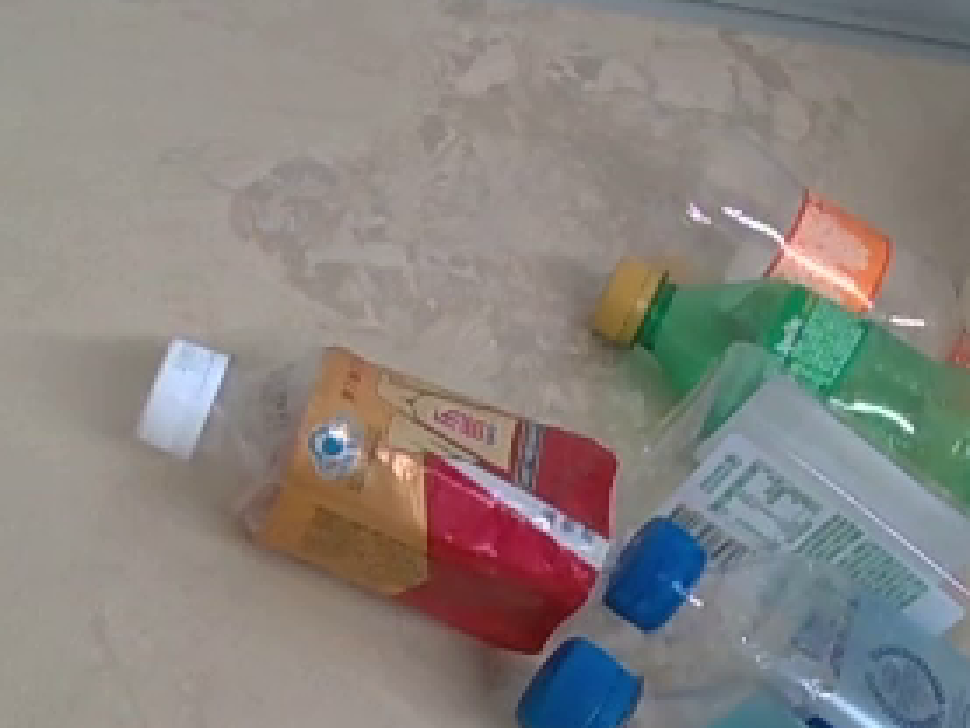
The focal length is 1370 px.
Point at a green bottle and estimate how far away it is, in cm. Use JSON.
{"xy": [943, 421], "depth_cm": 48.2}
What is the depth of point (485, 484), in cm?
36.3
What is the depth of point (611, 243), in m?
0.551
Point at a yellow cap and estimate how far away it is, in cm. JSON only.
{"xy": [618, 316], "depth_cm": 49.5}
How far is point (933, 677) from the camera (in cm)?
40.5
